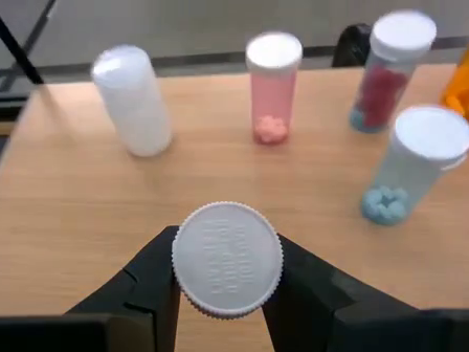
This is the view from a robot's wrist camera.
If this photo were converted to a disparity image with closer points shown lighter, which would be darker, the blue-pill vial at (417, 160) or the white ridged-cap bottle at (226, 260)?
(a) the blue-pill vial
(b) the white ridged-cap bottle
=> (a)
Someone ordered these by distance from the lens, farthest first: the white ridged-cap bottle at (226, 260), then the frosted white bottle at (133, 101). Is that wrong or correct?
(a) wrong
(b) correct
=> (a)
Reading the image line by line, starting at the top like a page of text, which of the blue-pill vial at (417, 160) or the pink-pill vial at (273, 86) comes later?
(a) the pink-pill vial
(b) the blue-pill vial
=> (b)
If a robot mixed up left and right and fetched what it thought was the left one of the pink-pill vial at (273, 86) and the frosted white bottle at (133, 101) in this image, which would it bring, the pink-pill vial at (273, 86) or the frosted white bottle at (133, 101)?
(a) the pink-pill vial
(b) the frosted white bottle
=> (a)
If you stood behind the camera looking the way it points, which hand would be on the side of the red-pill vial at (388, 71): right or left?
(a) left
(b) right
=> (b)
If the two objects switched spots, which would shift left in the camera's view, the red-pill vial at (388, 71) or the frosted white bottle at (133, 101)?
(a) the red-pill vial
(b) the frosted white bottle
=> (a)
